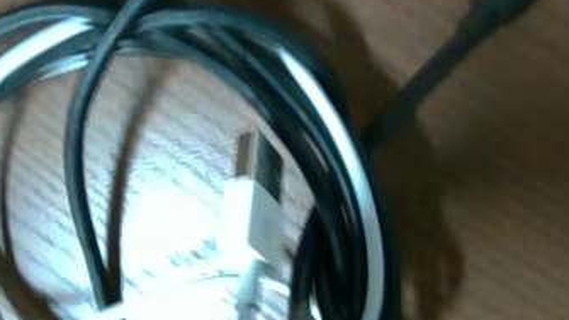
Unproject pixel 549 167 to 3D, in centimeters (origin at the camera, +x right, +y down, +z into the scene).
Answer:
(6.1, 0.2, 13.2)

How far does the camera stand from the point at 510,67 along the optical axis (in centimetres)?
13.1

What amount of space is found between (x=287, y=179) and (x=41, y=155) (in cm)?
7.0

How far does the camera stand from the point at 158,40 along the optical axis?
0.116 metres

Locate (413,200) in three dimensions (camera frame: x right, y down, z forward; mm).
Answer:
(31, 10, 137)

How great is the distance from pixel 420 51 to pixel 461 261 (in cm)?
5.1

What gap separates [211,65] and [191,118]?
3.1 centimetres

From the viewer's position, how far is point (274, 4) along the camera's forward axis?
137 millimetres

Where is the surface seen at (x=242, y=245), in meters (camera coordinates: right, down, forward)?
(-0.007, 0.015, 0.093)

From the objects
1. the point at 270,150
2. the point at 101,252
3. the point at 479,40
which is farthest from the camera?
the point at 101,252

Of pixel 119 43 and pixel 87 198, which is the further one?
pixel 87 198

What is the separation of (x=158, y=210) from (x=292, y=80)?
0.058m

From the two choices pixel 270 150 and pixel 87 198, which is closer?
pixel 270 150

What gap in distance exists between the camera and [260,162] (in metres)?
0.103

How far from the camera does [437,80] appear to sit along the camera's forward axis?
133 millimetres

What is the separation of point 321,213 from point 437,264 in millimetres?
43

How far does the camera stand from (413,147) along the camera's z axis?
13.6cm

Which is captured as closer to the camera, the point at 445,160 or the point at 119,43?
the point at 119,43

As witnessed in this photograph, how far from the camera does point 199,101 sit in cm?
14.2

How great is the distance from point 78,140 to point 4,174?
42 millimetres

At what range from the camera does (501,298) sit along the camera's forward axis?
0.137 metres

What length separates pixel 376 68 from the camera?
0.135 metres

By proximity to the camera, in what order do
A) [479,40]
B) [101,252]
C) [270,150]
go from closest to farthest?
1. [270,150]
2. [479,40]
3. [101,252]
